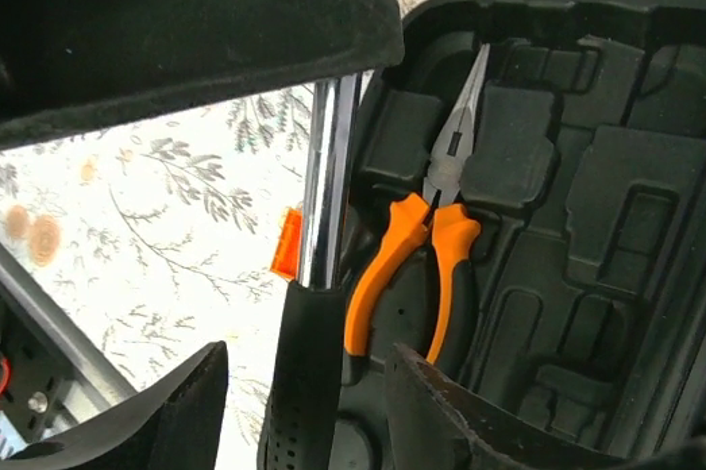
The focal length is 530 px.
Relative to the pliers at pixel x=432, y=215, does the gripper go toward or away from it when sliding slightly left in the camera's view?
Answer:
Away from
Hooking the tool case at pixel x=597, y=181 and towing it leftward across the picture would take it which way, toward the centre or away from the centre?
Answer:
Toward the centre
